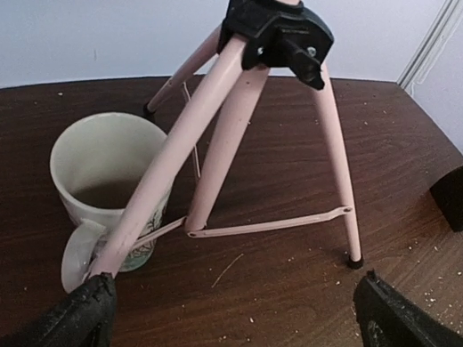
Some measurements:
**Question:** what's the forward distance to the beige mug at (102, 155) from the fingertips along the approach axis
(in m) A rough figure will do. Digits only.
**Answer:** 0.15

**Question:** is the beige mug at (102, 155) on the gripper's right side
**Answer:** no

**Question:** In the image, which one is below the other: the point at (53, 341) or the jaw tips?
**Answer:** the point at (53, 341)

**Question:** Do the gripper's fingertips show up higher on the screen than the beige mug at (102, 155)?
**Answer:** no

